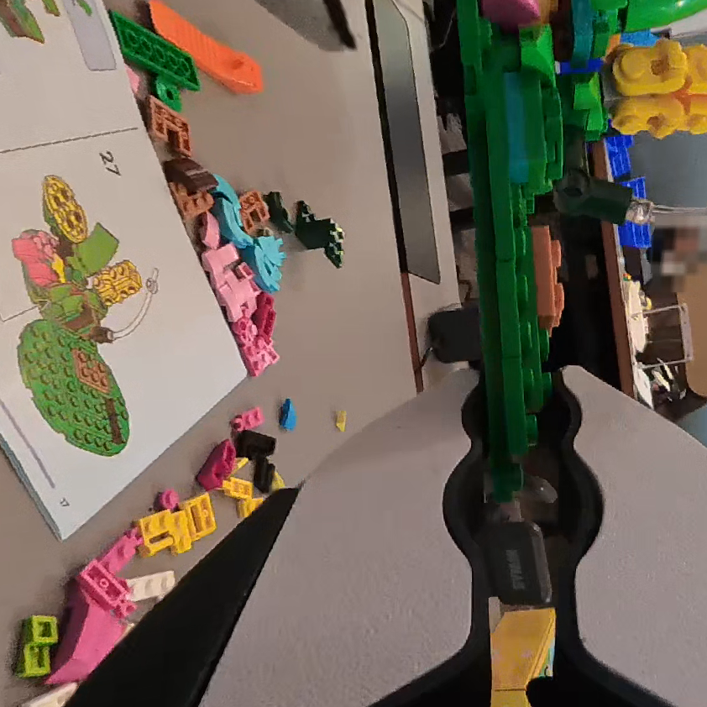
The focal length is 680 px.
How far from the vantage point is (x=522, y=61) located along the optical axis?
11.4cm

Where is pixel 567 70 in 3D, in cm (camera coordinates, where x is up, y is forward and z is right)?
(5.3, 12.6, 4.1)

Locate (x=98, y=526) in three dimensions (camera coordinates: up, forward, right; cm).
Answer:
(-6.2, 25.8, -8.3)

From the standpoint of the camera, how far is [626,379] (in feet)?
5.334

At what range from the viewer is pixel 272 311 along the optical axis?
371 millimetres

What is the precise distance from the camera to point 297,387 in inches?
15.52

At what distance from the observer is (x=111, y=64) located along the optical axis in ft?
0.996

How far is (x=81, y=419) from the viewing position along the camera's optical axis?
259mm

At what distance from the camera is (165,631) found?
7.9 cm

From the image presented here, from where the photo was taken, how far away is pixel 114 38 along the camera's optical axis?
0.307 m

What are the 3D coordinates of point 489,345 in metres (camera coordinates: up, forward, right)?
(0.001, 0.113, 0.024)

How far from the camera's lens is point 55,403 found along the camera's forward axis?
252 mm
